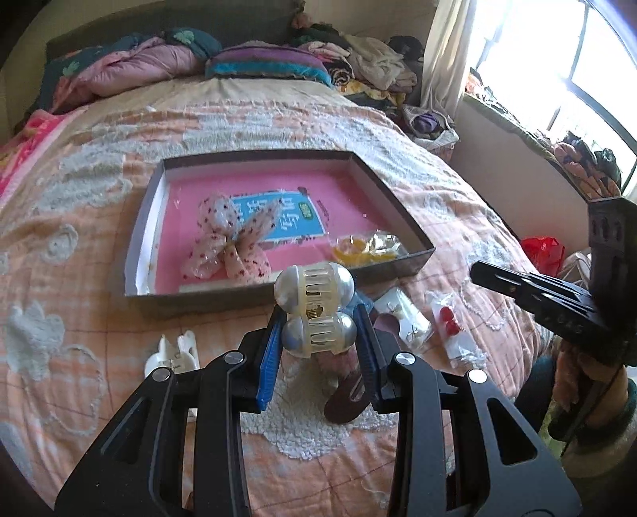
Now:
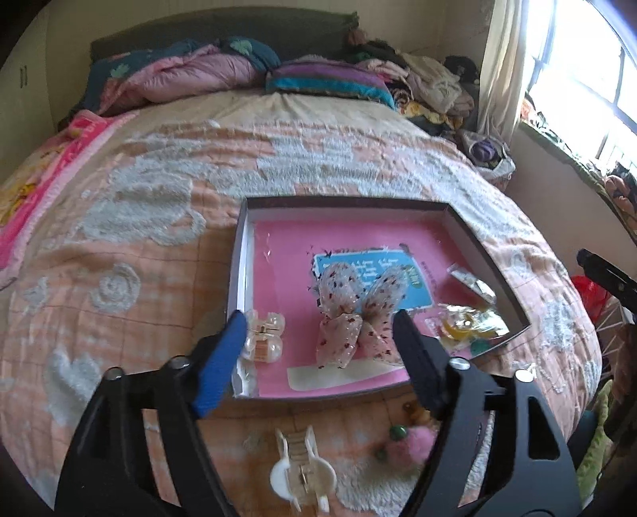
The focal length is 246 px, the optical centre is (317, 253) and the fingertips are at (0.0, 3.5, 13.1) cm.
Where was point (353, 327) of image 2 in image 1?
[214, 243]
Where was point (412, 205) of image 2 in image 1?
[315, 155]
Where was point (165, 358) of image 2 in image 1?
[89, 288]
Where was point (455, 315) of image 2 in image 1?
[345, 241]
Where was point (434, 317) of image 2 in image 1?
[325, 244]
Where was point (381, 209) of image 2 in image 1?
[285, 160]
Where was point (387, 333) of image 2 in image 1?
[250, 257]
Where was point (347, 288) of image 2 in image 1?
[220, 215]
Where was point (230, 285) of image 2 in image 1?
[137, 222]
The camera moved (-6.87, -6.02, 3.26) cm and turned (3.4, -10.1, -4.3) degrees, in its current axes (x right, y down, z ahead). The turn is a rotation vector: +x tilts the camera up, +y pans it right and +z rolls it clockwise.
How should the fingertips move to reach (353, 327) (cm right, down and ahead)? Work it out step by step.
Match in image 1: (214, 243)
Lens distortion: too large to triangulate
Depth by eye ~ 18.9 cm
Right of the camera ~ 2.8 cm
Down from the camera ~ 5.9 cm
From the fingertips = (right, down, depth) - fingertips = (2.8, 5.9, 18.9) - (0.0, 3.5, 13.1) = (2.8, 2.4, 5.8) cm
Would closing now pinch that exact spot? no
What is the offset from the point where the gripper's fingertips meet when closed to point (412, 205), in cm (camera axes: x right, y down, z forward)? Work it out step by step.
Match in image 1: (315, 155)
Lens distortion: too large to triangulate
Depth by eye ~ 33.2 cm
Right of the camera ~ 13.7 cm
Down from the camera ~ -6.9 cm
From the fingertips = (right, down, depth) - fingertips = (13.7, -6.9, 33.2) - (0.0, 3.5, 13.1) = (13.7, -10.4, 20.1) cm
Would closing now pinch that exact spot? no
